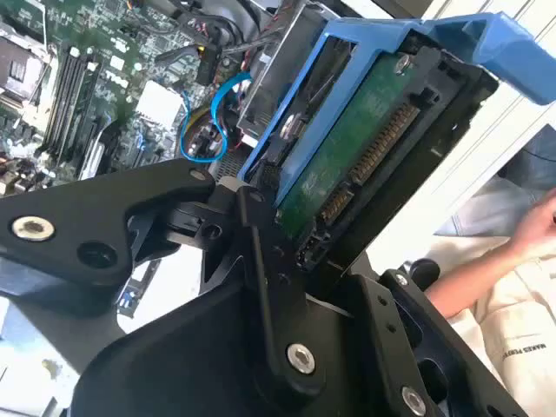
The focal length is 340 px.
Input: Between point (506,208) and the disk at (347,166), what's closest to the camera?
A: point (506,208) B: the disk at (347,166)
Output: B: the disk at (347,166)
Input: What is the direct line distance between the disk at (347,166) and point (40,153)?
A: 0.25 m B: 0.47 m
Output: B: 0.47 m
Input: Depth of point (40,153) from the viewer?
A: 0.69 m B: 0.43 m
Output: B: 0.43 m
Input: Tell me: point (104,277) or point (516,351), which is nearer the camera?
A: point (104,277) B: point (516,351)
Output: A: point (104,277)
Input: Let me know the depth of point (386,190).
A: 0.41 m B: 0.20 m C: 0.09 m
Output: C: 0.09 m
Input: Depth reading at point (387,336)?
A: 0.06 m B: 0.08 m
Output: B: 0.08 m
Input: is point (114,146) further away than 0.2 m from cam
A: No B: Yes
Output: B: Yes
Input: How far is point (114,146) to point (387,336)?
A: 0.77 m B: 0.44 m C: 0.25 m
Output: B: 0.44 m
